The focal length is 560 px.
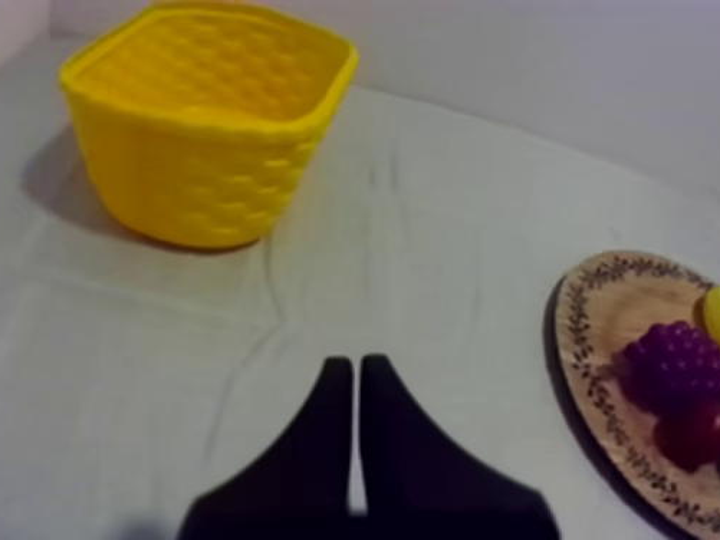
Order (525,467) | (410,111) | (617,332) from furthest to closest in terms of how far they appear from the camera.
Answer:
1. (410,111)
2. (617,332)
3. (525,467)

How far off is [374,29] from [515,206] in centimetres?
26.8

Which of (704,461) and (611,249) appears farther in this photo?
(611,249)

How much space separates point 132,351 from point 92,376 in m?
0.032

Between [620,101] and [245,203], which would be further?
[620,101]

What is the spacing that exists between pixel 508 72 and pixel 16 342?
0.598m

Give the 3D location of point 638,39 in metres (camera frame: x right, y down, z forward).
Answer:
(0.354, -0.292, 0.597)

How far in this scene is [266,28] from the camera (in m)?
0.475

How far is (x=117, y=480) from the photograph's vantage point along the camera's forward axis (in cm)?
26.0

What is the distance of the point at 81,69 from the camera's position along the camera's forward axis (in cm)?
34.2

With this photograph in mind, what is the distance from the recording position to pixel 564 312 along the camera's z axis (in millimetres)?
428

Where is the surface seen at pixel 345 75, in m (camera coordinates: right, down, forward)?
(-0.010, -0.147, 0.403)

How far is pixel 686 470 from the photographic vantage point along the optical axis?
33.6cm

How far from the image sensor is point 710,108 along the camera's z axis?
64.1 cm

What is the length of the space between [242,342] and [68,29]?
539 mm

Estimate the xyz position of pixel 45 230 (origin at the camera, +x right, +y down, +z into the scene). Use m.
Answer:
(-0.240, -0.031, 0.375)

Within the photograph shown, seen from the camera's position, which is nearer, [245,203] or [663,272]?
[245,203]

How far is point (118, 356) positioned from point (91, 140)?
145mm

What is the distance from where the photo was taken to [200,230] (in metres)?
0.377

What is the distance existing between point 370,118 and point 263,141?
0.300 meters

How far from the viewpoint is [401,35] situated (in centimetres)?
61.8

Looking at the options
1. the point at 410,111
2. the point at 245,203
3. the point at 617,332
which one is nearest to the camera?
the point at 245,203

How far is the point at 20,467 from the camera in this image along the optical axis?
0.247 meters
